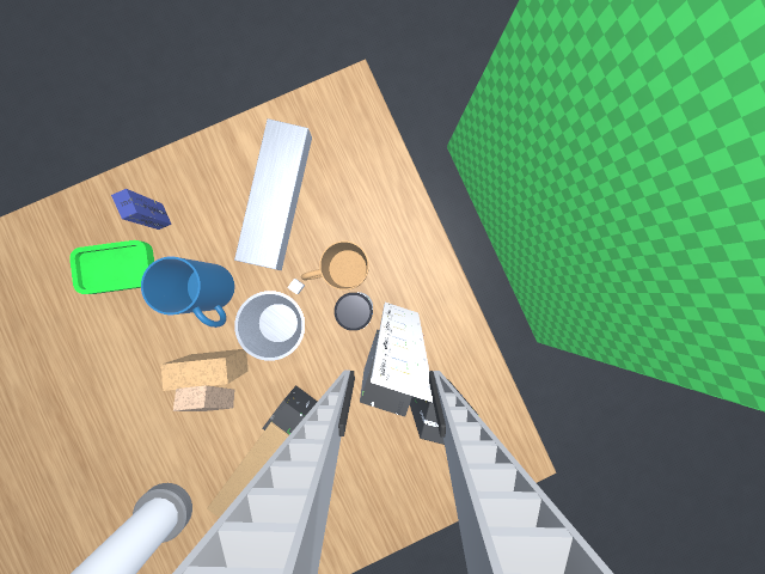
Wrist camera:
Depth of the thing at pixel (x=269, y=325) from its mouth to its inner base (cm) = 4.3 centimetres
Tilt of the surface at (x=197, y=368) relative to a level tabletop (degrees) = 0 degrees
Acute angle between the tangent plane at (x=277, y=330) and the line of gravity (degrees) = 90 degrees
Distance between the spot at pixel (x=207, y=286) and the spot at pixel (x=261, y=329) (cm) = 12.2 centimetres
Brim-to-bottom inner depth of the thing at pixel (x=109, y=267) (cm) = 0.8 centimetres
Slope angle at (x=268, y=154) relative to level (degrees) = 0 degrees
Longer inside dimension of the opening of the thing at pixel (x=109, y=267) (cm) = 11.1 centimetres
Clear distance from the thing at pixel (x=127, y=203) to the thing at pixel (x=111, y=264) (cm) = 3.0 centimetres
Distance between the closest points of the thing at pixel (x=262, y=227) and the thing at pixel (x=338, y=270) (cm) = 4.7 centimetres
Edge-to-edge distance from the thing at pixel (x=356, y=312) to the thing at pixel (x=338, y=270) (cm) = 0.6 centimetres
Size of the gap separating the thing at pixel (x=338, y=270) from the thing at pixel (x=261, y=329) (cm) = 3.5 centimetres
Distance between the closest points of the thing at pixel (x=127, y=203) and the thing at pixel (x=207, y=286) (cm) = 8.9 centimetres
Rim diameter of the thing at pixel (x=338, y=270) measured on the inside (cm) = 7.3 centimetres
